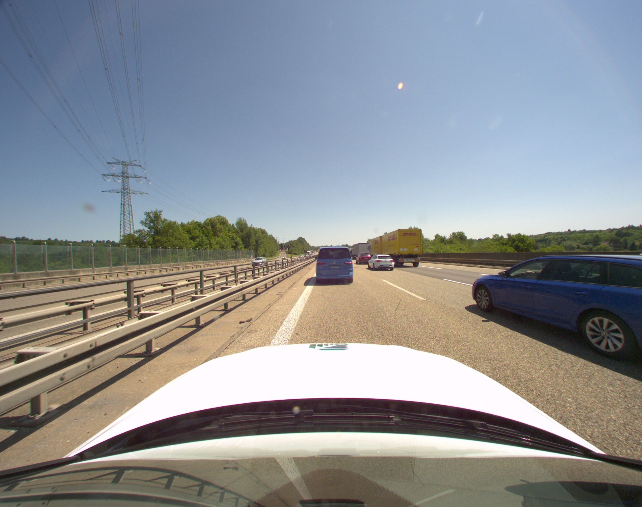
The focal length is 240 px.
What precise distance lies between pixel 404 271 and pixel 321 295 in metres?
13.3

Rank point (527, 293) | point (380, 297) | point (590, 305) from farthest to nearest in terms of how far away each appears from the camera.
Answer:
point (380, 297), point (527, 293), point (590, 305)

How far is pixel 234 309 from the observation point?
6165 millimetres

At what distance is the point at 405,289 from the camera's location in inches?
390

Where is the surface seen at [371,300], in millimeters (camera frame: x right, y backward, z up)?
(1445, -7537, -1504)

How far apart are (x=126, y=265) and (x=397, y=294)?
109 feet

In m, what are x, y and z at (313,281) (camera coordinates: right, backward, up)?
(-0.64, -13.11, -1.57)

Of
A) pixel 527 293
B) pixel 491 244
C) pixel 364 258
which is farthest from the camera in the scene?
pixel 491 244

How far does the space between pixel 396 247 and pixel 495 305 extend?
2098 cm

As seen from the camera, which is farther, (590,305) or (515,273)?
(515,273)

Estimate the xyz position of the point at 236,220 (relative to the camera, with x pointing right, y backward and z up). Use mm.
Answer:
(-29363, -79503, 10167)

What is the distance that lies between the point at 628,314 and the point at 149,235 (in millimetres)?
80062

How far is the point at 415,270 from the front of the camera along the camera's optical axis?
67.1ft

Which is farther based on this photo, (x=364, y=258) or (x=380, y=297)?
(x=364, y=258)

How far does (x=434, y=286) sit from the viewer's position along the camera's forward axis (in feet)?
34.8

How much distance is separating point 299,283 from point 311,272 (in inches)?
291

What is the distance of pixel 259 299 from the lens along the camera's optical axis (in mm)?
7541

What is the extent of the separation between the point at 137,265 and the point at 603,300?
3868 cm

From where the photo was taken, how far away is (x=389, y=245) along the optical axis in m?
29.2

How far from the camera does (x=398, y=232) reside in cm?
2557

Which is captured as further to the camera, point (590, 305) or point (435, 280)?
point (435, 280)

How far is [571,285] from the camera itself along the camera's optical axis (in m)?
3.96

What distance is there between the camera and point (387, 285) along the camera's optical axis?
11060 mm
